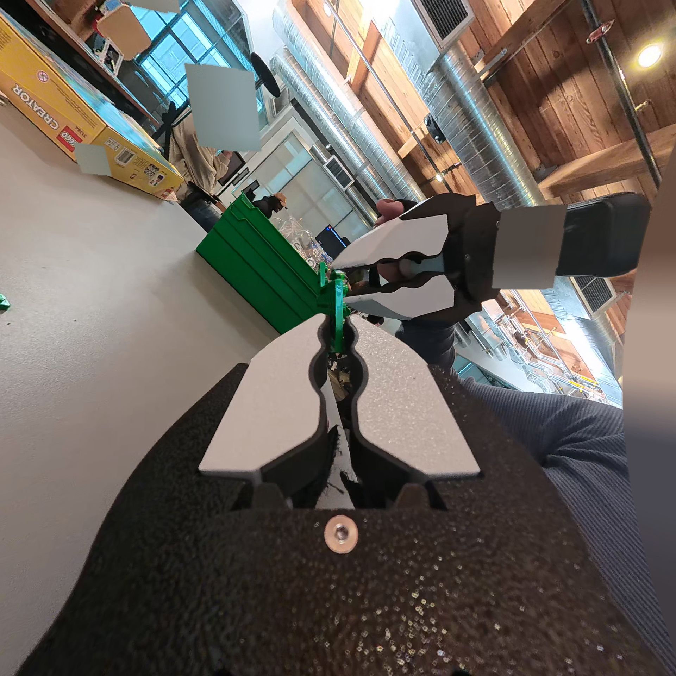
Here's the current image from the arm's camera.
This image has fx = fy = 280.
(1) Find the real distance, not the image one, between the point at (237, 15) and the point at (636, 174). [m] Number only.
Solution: 4.973
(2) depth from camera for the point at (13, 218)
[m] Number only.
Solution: 0.186
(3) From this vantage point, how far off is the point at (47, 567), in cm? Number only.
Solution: 8.6
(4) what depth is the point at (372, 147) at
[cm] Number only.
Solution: 437.8
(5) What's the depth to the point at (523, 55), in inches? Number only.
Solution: 95.9
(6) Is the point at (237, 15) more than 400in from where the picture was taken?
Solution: No
